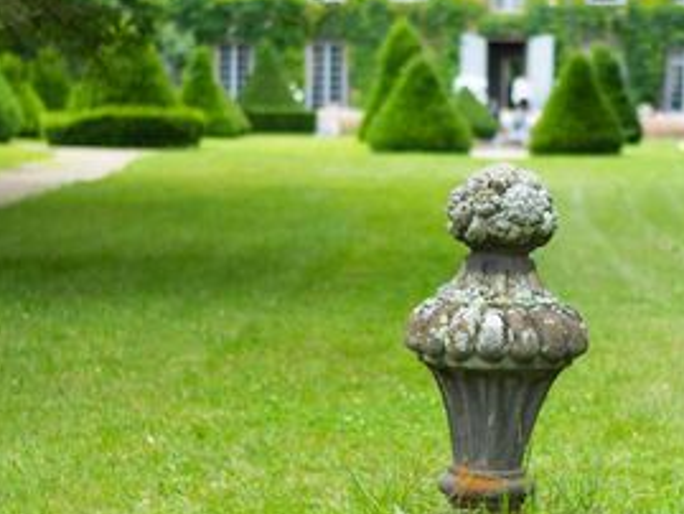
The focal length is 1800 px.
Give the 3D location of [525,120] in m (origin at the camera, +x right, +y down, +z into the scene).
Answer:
(4.42, -3.29, 43.39)

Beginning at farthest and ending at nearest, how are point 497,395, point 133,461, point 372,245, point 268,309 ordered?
point 372,245
point 268,309
point 133,461
point 497,395

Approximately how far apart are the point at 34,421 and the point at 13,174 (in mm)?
19354

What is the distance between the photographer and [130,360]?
9152 millimetres

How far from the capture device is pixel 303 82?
166 ft

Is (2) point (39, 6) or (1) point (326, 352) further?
(2) point (39, 6)

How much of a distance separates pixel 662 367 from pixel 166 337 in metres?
2.74

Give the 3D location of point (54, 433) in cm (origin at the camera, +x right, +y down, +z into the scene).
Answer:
(-112, 69, 725)

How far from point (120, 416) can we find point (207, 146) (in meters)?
28.7

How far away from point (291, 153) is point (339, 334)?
2247 cm

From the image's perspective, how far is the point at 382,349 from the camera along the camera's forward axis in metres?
9.41

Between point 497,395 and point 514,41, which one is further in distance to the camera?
point 514,41

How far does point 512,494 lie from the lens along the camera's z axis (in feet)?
17.8

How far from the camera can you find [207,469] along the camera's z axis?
6.60m

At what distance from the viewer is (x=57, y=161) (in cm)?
2982

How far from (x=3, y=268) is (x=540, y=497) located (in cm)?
848

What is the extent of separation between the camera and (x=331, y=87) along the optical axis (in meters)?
51.4

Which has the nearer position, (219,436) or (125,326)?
(219,436)

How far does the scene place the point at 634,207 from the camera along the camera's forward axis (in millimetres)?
20397

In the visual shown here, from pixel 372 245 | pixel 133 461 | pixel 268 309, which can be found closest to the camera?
pixel 133 461

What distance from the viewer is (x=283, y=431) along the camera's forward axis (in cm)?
727

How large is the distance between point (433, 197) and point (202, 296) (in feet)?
33.5

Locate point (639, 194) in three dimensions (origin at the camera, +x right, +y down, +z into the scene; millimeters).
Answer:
(3750, -784, 22566)
